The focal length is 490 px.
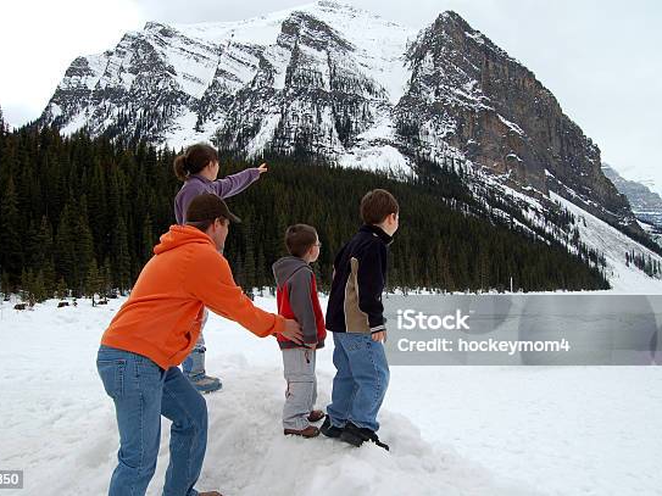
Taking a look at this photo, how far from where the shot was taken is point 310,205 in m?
66.5

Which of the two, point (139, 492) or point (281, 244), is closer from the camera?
point (139, 492)

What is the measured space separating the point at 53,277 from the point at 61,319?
60.5ft

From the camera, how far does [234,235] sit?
52.8 m

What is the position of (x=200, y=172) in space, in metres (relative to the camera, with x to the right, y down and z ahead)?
(-1.26, -0.73, 4.73)

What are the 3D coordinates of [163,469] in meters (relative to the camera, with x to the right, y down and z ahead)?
(-1.44, 1.91, 4.20)

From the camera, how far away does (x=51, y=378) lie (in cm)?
921

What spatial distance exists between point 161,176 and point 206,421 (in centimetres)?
5301

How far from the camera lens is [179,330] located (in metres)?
3.05

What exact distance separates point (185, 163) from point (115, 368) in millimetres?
2402

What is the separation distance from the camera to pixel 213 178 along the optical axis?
481cm

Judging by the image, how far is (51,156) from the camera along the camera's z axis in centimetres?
4524

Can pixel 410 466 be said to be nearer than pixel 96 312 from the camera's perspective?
Yes

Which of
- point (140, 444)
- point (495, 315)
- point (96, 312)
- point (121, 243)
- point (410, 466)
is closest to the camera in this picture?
point (140, 444)

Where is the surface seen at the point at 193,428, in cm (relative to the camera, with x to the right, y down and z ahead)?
(-99, 129, 351)

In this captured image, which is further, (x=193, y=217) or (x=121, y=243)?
(x=121, y=243)

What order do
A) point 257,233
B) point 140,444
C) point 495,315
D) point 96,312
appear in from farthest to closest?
point 257,233, point 495,315, point 96,312, point 140,444

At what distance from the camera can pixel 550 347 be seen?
731 inches

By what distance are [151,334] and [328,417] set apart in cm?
192

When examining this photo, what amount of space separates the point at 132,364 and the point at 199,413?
0.85m

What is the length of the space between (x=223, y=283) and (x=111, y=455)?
274 cm

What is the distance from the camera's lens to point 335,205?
75.8 meters

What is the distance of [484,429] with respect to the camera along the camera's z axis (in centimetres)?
953
